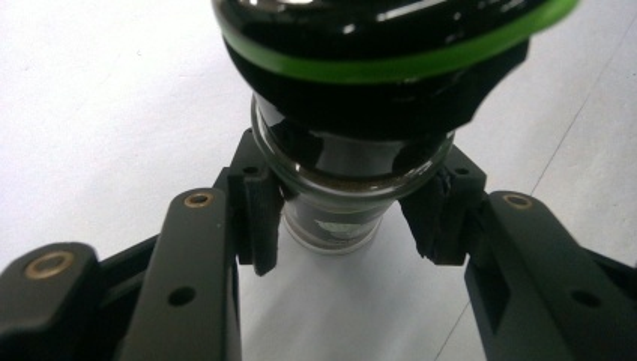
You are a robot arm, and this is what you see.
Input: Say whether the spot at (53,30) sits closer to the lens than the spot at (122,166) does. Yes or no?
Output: No.
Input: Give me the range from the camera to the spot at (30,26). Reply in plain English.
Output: 6.7 inches from the camera.
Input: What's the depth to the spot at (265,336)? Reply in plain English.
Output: I'd estimate 4.8 inches.
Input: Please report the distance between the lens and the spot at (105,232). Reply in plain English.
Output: Close to 5.3 inches.
